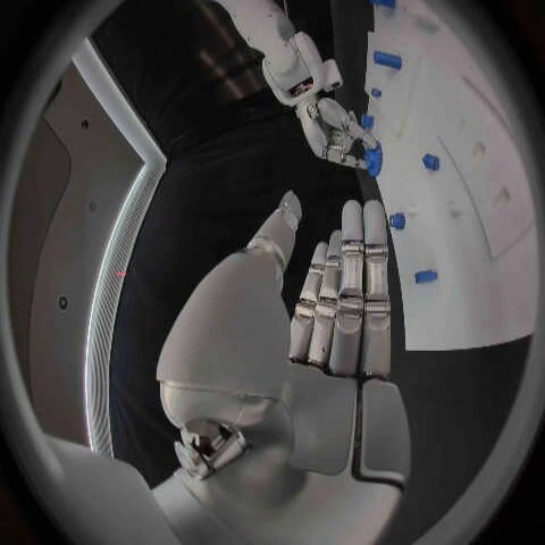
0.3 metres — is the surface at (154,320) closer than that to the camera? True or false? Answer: False.
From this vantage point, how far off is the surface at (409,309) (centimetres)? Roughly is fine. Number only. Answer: 17
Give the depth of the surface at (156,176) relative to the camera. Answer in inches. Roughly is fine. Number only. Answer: 44
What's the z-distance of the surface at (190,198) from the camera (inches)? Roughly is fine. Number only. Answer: 37
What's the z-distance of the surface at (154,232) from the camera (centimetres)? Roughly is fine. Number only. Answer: 91
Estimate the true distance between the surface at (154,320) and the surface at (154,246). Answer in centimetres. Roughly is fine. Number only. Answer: 42
